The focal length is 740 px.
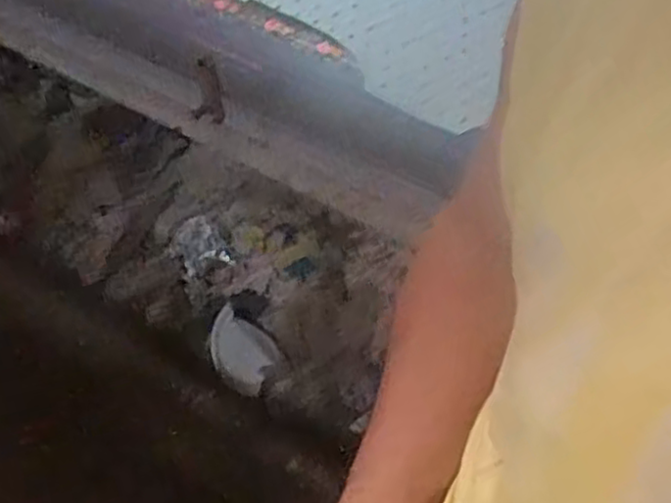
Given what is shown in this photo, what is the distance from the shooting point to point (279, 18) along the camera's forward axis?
87.5 cm

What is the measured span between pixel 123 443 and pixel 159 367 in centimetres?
16.3

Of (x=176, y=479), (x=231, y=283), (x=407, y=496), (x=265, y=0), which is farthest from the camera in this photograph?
(x=231, y=283)

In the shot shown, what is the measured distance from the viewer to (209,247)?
167.5 cm

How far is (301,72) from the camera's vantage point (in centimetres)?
84.0

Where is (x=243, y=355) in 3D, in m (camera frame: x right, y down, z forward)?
(-0.186, 0.211, 1.499)

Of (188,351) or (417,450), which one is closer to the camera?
(417,450)

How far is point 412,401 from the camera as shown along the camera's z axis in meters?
0.466

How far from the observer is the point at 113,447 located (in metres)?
1.424

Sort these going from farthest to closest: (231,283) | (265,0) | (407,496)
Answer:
(231,283), (265,0), (407,496)

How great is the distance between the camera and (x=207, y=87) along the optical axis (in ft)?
2.620

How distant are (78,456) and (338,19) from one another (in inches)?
38.55

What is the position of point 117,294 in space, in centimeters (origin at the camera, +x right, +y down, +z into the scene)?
(-45.6, 8.9, 155.4)

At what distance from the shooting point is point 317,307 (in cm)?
159.0

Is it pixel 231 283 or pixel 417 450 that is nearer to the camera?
pixel 417 450

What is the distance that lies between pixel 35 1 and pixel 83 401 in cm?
79.9

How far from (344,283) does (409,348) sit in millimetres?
1147

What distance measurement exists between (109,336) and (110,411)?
15.3 centimetres

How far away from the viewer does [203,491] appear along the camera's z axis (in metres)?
1.449

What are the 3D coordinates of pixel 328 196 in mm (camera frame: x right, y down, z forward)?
(-7, -57, 758)

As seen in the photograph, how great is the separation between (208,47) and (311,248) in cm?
90.0

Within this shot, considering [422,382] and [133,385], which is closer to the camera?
[422,382]

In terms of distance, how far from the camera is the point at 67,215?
1794mm
